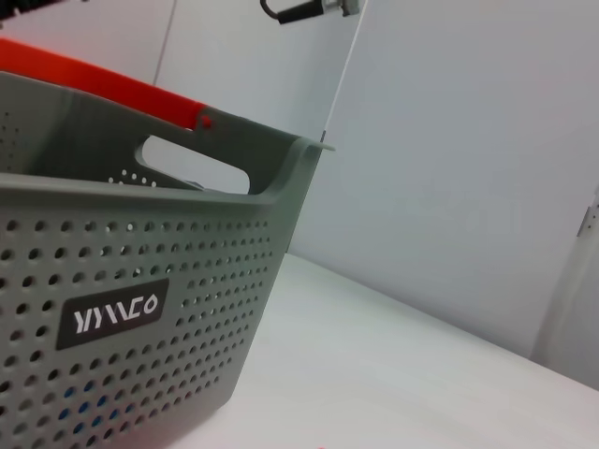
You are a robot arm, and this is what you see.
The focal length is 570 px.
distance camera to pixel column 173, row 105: 45.8 cm
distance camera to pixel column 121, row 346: 25.2 cm
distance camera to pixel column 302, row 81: 78.7 cm
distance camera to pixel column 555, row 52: 75.8 cm
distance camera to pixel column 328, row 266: 91.3 cm
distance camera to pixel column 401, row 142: 85.0 cm
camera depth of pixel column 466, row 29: 80.1 cm
